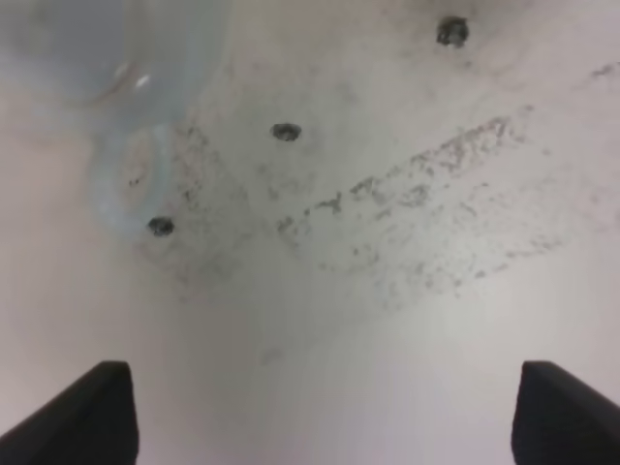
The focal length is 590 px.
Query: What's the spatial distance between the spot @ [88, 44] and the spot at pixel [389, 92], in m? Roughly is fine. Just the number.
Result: 0.12
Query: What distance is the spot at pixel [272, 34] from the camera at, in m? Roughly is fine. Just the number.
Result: 0.22
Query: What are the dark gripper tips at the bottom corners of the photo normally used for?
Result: Grasping and holding objects
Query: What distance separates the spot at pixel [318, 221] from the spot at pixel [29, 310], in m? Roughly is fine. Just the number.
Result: 0.15
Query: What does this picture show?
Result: A blurry close view of a pale surface with dark spots and smudges, a pale bluish object with a loop at the top left, and dark gripper tips at the bottom corners.
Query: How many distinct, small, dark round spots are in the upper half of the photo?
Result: Three
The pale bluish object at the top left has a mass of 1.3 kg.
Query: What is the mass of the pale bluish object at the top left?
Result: 1.3 kg
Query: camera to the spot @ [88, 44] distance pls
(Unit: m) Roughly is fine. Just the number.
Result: 0.23
